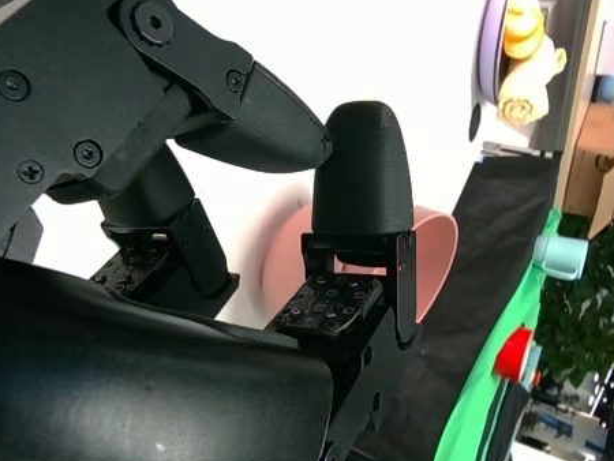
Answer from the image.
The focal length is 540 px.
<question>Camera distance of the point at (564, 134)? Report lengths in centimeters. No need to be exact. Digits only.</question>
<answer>163</answer>
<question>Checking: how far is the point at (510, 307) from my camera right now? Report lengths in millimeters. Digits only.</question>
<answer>946</answer>
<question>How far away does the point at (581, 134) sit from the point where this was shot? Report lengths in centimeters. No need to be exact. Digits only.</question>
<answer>181</answer>
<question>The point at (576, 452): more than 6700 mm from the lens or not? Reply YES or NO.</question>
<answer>NO</answer>
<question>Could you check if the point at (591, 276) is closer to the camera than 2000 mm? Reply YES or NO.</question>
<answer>NO</answer>
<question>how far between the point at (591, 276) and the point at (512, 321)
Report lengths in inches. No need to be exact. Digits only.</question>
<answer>118</answer>
